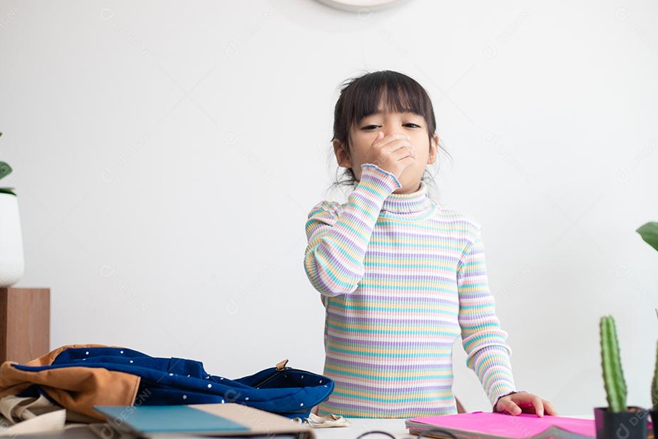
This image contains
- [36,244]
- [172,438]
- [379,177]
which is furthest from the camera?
[36,244]

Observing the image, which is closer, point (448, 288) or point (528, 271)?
point (448, 288)

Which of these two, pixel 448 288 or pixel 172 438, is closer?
pixel 172 438

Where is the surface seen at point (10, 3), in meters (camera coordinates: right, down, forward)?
(-0.83, -0.56, 1.81)

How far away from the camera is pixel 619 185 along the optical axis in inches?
76.1

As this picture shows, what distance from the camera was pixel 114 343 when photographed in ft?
5.77

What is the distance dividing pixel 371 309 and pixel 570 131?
1029 millimetres

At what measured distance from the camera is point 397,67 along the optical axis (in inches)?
74.4

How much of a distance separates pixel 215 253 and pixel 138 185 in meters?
0.26

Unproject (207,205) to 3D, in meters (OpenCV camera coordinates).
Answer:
(-0.31, -0.04, 1.81)

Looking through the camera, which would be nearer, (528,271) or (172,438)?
(172,438)

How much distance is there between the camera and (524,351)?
186 cm

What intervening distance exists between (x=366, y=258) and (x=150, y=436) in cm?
72

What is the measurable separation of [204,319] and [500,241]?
0.80m

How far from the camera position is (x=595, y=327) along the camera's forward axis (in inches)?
74.0

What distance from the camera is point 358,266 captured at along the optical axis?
43.2 inches

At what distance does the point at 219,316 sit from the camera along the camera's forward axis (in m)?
1.80

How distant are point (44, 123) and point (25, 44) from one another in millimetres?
214

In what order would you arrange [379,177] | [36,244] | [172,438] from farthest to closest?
[36,244] → [379,177] → [172,438]

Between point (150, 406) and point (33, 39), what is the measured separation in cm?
140

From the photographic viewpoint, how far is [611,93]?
1.96 m

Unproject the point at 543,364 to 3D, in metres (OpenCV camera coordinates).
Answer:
(0.57, 0.38, 1.86)

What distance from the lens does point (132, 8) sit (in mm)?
1831
